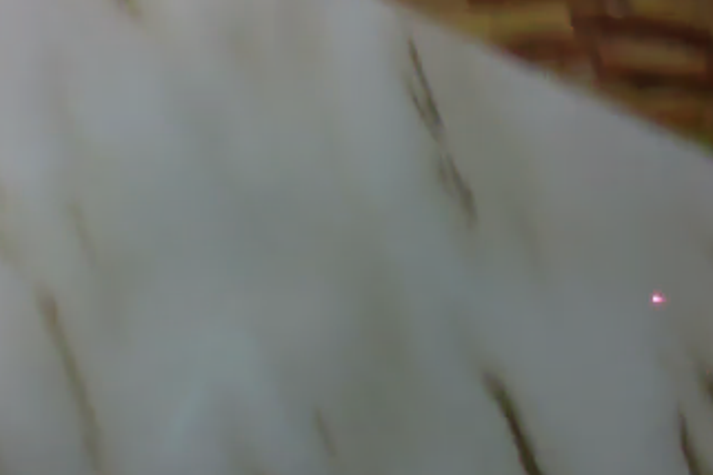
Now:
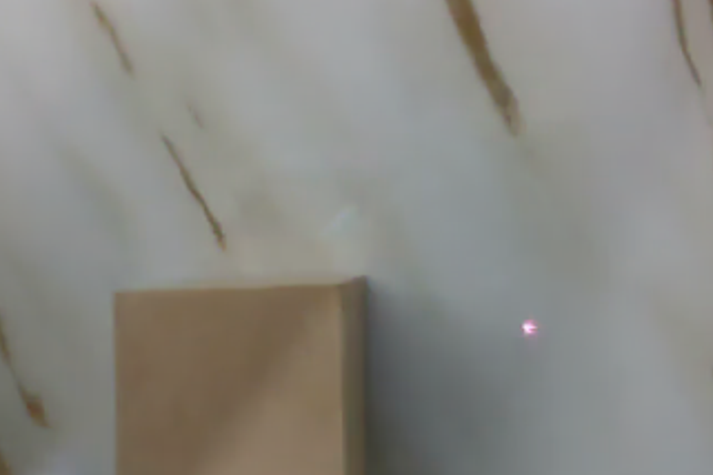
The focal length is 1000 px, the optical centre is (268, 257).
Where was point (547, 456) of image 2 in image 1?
out of view
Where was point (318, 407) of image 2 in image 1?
out of view
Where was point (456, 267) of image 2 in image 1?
out of view
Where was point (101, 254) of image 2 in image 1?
out of view
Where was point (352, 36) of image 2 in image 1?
out of view
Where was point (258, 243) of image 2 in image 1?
out of view
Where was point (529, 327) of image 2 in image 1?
out of view
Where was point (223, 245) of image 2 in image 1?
out of view
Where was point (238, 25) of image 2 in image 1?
out of view
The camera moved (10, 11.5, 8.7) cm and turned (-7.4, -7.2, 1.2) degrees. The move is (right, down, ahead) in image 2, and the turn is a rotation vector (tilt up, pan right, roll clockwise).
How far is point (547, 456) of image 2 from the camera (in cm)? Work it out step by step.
In image 1: out of view, so can't triangulate
Depth ≈ 29.6 cm
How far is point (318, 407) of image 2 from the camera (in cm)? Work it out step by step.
In image 1: out of view, so can't triangulate
Depth ≈ 20.4 cm
